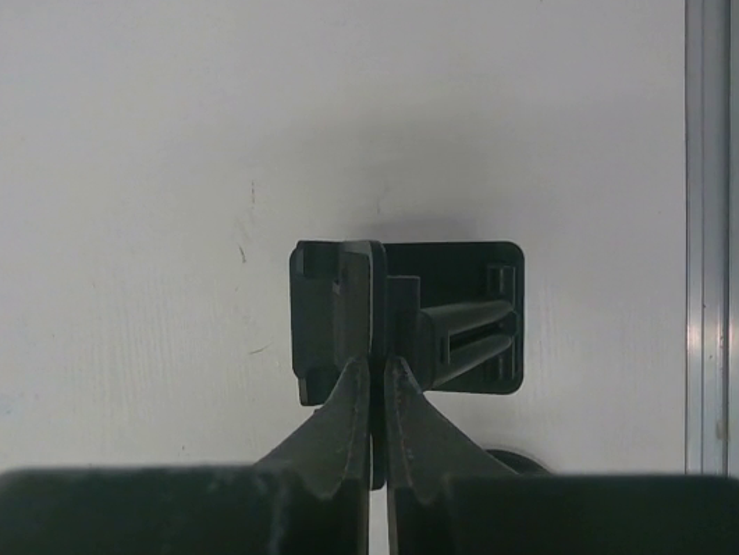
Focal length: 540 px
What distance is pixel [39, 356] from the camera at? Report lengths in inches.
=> About 16.0 in.
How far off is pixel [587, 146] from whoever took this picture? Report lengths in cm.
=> Close to 33.9 cm.
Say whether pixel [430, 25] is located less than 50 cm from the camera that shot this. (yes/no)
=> Yes
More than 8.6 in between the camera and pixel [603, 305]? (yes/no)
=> Yes
